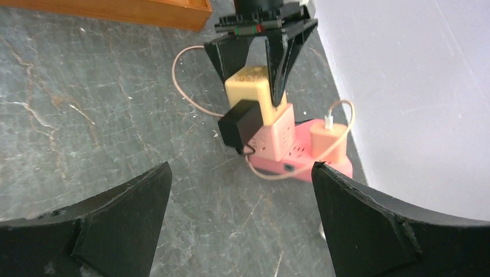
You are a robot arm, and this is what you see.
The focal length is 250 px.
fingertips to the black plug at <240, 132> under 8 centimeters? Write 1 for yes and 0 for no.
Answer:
0
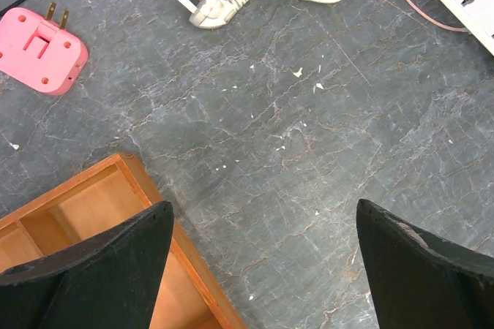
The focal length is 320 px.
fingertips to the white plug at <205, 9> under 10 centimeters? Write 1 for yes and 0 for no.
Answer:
0
